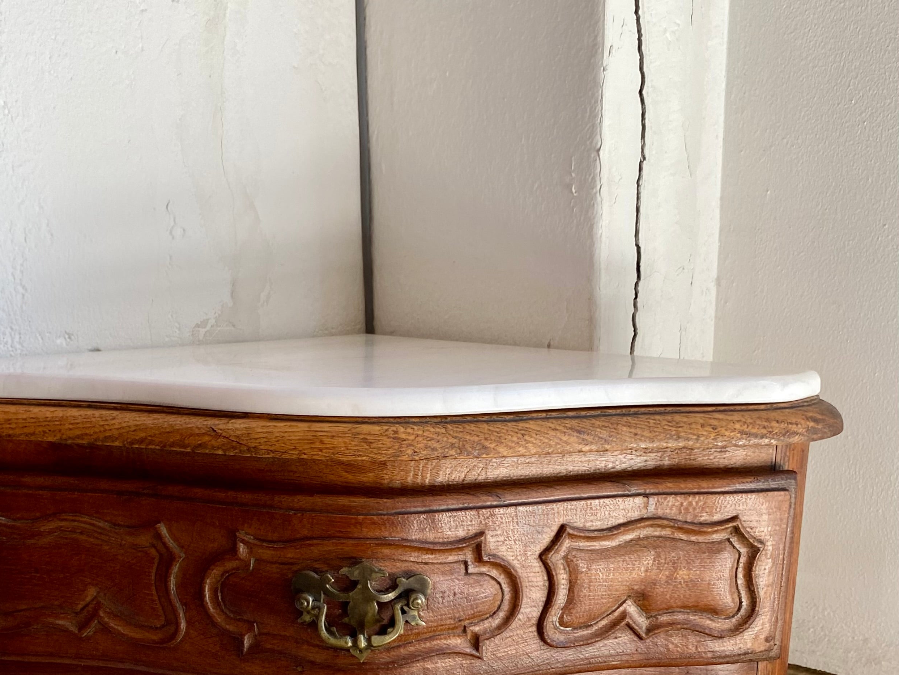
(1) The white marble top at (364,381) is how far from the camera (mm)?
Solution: about 927mm
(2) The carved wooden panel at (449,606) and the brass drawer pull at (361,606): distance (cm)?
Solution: about 5.0cm
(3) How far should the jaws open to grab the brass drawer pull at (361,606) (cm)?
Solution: about 6.9cm
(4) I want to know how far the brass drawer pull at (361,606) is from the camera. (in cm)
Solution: about 89.2cm
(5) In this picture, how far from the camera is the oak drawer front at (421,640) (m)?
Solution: about 0.908m
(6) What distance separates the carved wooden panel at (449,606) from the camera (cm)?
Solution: about 90.7cm
